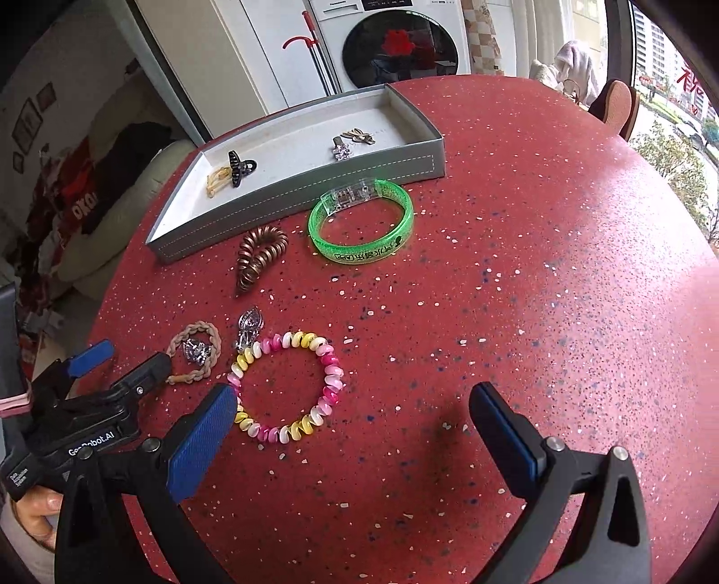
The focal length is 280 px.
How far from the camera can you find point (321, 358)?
15.0cm

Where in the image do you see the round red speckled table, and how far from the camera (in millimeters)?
(539, 293), 134 millimeters

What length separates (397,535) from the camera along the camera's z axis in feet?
0.308

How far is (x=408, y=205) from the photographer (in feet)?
0.562

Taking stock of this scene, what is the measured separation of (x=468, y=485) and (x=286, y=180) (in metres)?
0.223

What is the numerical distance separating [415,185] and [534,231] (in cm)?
10.0

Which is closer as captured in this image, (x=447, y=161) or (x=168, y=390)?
(x=168, y=390)

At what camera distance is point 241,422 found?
0.135 meters

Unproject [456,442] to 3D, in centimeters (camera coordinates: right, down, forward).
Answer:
(4.8, 6.3, 11.1)

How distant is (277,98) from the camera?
91.8 centimetres

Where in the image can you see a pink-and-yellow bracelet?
(332, 382)

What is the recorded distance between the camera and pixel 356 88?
3.046ft

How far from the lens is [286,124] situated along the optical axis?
318 millimetres

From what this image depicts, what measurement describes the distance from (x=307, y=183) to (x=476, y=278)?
0.140 meters

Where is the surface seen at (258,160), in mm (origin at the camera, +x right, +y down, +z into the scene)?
(-118, -186, 300)

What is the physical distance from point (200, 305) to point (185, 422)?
14.6 centimetres

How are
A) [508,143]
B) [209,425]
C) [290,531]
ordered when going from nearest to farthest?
[209,425], [290,531], [508,143]

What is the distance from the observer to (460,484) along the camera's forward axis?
10.0 cm

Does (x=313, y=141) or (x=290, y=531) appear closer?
(x=290, y=531)
